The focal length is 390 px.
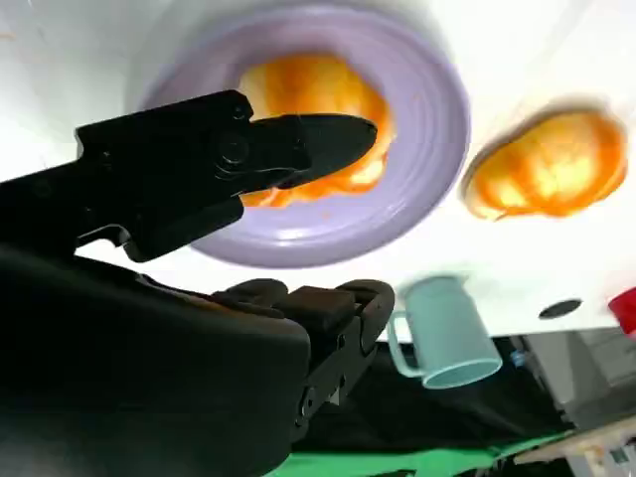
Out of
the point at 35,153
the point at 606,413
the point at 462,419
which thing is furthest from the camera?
the point at 606,413

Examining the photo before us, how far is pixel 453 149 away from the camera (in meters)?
0.238

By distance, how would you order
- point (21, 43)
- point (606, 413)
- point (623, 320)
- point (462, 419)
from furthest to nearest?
point (606, 413)
point (462, 419)
point (623, 320)
point (21, 43)

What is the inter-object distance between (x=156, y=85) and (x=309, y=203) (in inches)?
5.03

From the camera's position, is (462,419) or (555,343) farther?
(555,343)

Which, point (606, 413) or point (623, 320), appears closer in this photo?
point (623, 320)

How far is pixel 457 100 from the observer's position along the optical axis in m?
0.208

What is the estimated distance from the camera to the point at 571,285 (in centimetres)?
47.9

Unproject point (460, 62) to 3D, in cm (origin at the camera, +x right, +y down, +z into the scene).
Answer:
(7.8, -10.0, 21.3)

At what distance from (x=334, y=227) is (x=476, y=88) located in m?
0.134

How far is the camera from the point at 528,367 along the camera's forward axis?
0.903m

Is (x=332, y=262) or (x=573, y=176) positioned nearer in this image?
(x=573, y=176)

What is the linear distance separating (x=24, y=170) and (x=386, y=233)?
23.7 centimetres

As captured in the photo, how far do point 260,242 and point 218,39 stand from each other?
15.9 cm

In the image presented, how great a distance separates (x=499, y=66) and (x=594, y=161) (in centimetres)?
8.8

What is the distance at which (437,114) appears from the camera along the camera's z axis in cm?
22.6

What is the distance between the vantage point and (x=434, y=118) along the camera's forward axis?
0.754 ft

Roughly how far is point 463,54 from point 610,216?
26.1cm

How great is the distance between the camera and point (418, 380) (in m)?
0.794

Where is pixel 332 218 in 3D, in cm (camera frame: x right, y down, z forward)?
(1.1, -1.8, 29.4)

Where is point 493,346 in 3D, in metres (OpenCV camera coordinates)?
(0.169, 0.101, 0.375)

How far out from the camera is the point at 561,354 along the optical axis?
1.731m

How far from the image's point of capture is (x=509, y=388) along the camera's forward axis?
0.843 meters
